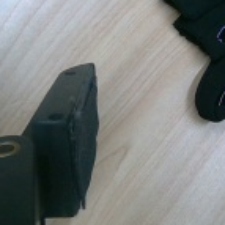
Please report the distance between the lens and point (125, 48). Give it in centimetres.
Its depth is about 20.4 cm.
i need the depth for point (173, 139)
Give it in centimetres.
20.0 cm from the camera.
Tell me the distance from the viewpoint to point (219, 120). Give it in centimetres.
It's 18.9 cm away.
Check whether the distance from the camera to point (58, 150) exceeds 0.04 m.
Yes
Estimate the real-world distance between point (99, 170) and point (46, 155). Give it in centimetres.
11.5 cm
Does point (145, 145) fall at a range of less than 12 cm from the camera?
No
